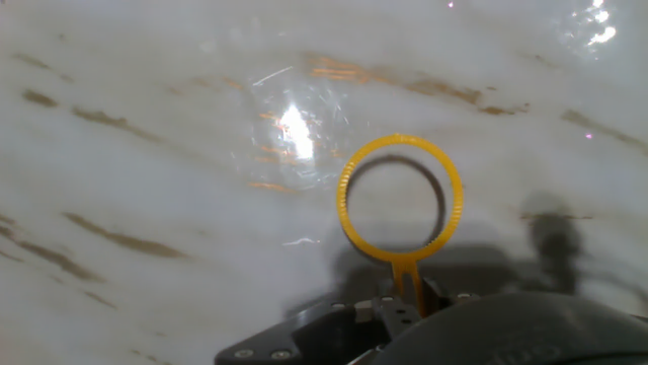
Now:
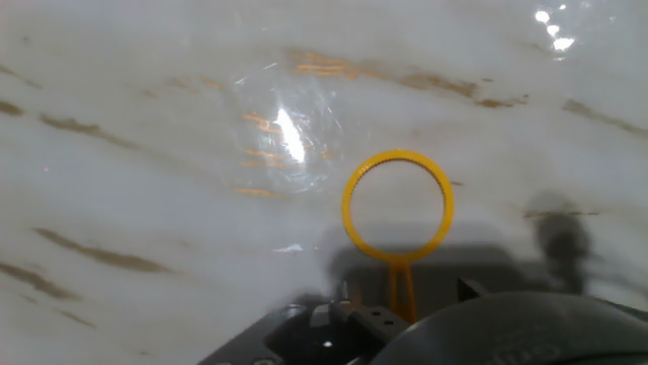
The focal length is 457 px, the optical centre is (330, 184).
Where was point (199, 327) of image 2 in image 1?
[213, 310]
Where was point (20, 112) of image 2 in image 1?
[54, 103]
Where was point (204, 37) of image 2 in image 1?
[225, 39]
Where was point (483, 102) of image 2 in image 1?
[487, 109]
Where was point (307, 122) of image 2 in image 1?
[319, 122]
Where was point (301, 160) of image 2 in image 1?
[311, 158]
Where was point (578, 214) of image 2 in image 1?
[572, 218]
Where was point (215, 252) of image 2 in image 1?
[229, 241]
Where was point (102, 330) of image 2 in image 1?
[123, 309]
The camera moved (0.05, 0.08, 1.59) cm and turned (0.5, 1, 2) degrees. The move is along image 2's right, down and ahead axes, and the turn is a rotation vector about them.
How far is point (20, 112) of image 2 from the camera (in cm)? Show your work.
Match in image 1: (54, 103)
Lens distortion: small
Corrected for the turn = (54, 103) rotated by (-0.5, -1, -2) degrees = (41, 116)
Shift in x = 41 - 20 = 21 px
Pixels from centre = 41 - 330 = -289 px
Depth = (focal length × move right - pixels from centre × move ahead) / shift = (457 × 0.05 - (-289) × 1.59) / 21 = (22.85 - (-459.51)) / 21 = 482.36 / 21 = 23.0 cm
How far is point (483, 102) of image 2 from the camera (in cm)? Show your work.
Match in image 1: (487, 109)
Lens distortion: small
Corrected for the turn = (487, 109) rotated by (-0.5, -1, -2) degrees = (475, 108)
Shift in x = 475 - 483 = -8 px, too small to triangulate
Depth by eye ≈ 24.7 cm
